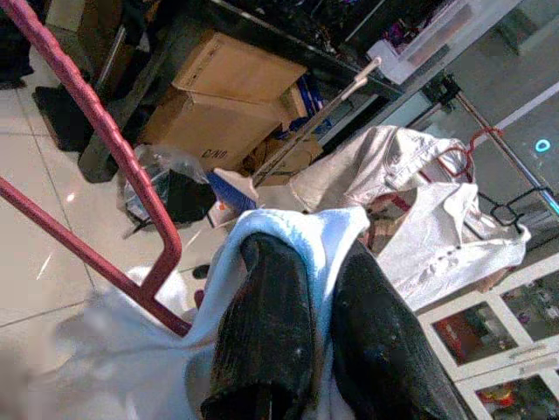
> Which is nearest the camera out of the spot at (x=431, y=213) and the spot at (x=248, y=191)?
Checking the spot at (x=431, y=213) against the spot at (x=248, y=191), the one with less depth is the spot at (x=431, y=213).
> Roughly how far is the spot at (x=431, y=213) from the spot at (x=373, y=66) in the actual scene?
Going straight from the spot at (x=431, y=213) to the spot at (x=373, y=66) covers 56.4 centimeters.
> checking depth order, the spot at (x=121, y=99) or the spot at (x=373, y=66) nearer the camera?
Checking the spot at (x=121, y=99) against the spot at (x=373, y=66), the one with less depth is the spot at (x=121, y=99).
